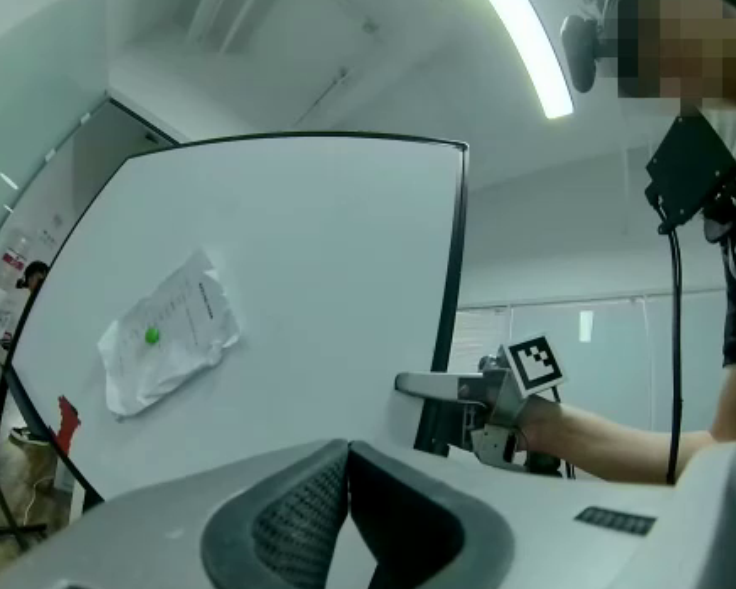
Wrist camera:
Query: Does the gap between the lens and pixel 203,333 exceed 0.56m? Reply YES or NO.
Result: NO
Query: distance pixel 161,105 and pixel 203,333
Result: 2.02m
Query: I need to know if pixel 529,424 is closer than 0.4m to the camera. Reply YES or NO.
Result: YES
Query: Check which of pixel 480,252 and pixel 370,76 is farther from the camera.
Result: pixel 480,252
Query: ok so pixel 220,336 and pixel 422,100, which one is further away from the camera in this shot
Result: pixel 422,100
Query: what's the real distance pixel 220,336 to pixel 422,100
Result: 2.43m
